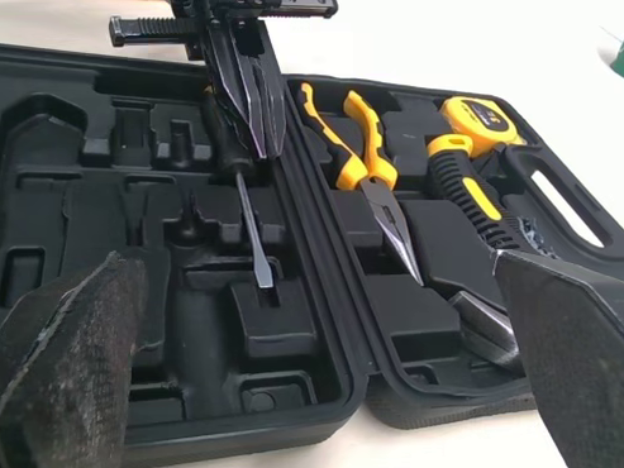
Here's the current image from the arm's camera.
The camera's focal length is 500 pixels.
Give the 3D distance separating the spot at pixel x=424, y=125 and the spot at pixel x=233, y=92.
a: 141 millimeters
b: 203 millimeters
c: 97 millimeters
d: 294 millimeters
a
The spot at pixel x=385, y=172 is how far from the camera?
a: 907 millimeters
b: 499 millimeters
c: 1648 millimeters
d: 274 millimeters
d
Which one is farther, camera-wise: the spot at pixel x=541, y=22 or the spot at pixel x=424, y=125?
a: the spot at pixel x=541, y=22
b: the spot at pixel x=424, y=125
a
